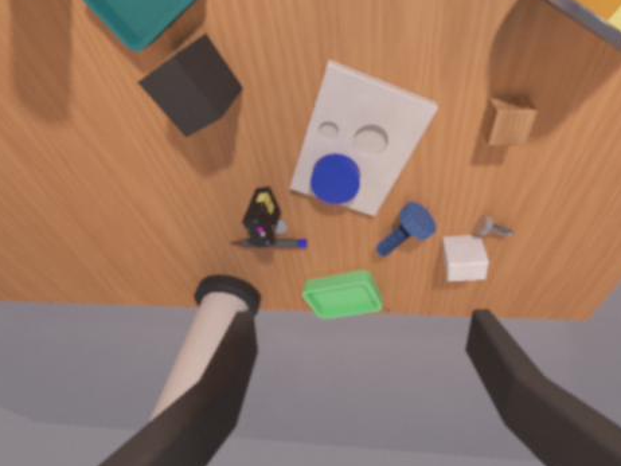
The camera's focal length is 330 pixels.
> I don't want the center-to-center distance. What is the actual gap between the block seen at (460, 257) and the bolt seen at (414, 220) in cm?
3.1
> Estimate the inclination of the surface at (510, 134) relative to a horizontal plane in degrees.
0
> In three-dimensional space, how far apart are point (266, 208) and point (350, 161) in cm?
9.3
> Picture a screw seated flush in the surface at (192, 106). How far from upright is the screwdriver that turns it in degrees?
0
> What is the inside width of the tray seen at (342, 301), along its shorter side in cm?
5.7
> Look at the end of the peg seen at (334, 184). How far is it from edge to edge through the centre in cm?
4.4
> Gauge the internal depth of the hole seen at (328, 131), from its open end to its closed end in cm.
0.4
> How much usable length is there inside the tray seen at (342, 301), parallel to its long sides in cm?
8.2
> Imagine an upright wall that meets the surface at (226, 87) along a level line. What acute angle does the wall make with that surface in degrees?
0
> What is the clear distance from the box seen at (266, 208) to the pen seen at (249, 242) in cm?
3.6
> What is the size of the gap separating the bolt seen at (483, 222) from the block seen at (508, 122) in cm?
8.8
